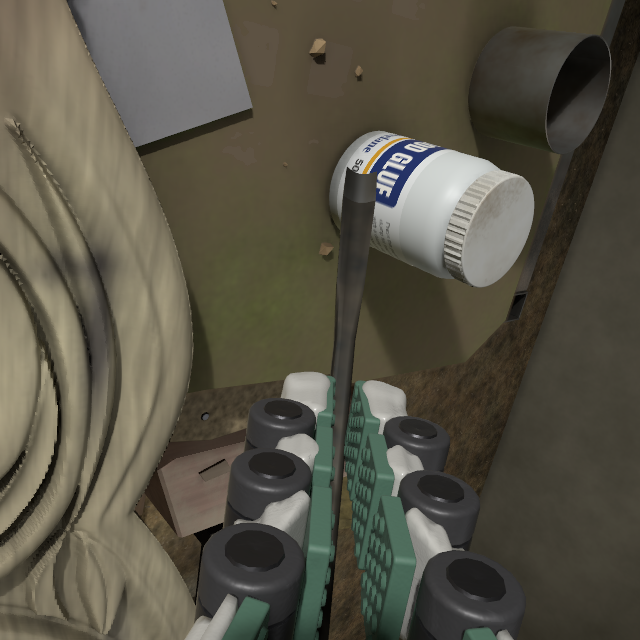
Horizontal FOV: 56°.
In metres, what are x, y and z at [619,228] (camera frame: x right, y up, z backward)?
(1.172, 0.358, -2.372)

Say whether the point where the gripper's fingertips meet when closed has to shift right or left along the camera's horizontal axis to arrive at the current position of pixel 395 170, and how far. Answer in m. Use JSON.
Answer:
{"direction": "right", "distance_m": 0.045}

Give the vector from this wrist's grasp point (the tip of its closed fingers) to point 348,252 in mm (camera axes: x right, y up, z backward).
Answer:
(4, 52, -48)

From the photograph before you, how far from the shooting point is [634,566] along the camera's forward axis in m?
2.484

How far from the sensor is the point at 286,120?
0.398 metres

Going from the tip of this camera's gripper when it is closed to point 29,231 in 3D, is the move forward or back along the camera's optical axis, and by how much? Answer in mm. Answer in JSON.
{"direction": "forward", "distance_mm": 138}

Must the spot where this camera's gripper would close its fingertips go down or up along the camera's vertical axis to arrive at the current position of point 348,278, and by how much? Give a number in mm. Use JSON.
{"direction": "up", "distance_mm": 44}

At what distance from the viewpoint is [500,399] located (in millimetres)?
2702

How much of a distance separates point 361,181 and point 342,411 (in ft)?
0.285

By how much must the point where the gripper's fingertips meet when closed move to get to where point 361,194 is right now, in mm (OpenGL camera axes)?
(9, 74, -62)

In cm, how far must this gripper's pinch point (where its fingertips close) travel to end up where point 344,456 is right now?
1.6

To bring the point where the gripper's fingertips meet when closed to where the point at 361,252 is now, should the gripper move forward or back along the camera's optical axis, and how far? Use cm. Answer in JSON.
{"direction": "forward", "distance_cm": 4.8}

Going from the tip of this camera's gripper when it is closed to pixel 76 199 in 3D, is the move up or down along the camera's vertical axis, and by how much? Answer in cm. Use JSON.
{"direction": "up", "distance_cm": 9.0}

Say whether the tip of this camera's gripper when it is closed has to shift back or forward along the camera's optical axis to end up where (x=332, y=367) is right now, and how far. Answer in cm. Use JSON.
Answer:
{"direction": "forward", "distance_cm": 2.7}

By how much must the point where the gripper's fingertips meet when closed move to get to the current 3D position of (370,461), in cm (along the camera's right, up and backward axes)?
(0.5, 0.2, 2.3)

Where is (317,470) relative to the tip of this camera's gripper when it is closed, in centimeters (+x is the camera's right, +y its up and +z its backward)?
(-0.6, 0.2, 3.2)

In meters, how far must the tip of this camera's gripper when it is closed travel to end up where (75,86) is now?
0.214

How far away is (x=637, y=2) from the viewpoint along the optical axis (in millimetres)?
2099
